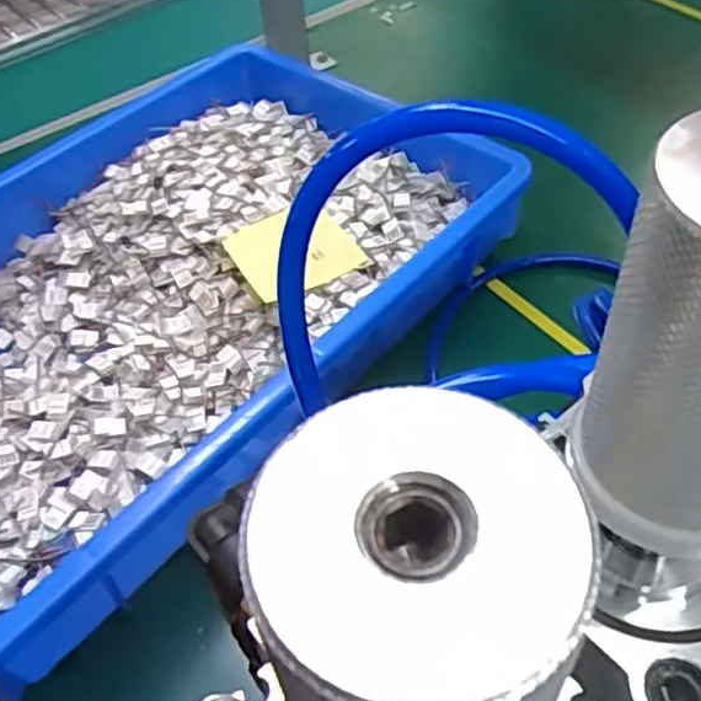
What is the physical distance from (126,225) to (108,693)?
31.1 centimetres

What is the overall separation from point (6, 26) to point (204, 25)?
0.696 feet

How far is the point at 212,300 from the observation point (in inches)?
20.85

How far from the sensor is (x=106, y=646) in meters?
0.405

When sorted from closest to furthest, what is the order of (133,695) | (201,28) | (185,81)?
1. (133,695)
2. (185,81)
3. (201,28)

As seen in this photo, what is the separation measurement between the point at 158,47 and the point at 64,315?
46.8 cm

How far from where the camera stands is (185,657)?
403 millimetres

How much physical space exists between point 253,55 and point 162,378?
11.43 inches

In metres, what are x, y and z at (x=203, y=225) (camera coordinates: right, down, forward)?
(-0.103, -0.088, 0.542)

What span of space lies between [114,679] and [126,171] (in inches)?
14.02

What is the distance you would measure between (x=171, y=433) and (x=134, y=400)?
0.125ft

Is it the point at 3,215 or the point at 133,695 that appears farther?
the point at 3,215

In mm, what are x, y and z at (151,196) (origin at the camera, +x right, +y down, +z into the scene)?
(-145, -114, 566)

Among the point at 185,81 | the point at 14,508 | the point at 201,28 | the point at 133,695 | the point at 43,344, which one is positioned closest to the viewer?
the point at 133,695

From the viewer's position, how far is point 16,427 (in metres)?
0.483

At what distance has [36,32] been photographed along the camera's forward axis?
831 millimetres

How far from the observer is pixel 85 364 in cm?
51.6

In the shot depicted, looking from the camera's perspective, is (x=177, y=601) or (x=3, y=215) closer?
(x=177, y=601)

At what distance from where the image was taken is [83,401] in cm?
49.2

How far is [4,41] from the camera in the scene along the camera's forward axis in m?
0.816

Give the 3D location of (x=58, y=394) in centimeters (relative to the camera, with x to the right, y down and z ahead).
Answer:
(-18.5, 2.7, 49.8)

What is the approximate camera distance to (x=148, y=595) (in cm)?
41.5

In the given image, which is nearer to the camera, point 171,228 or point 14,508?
point 14,508
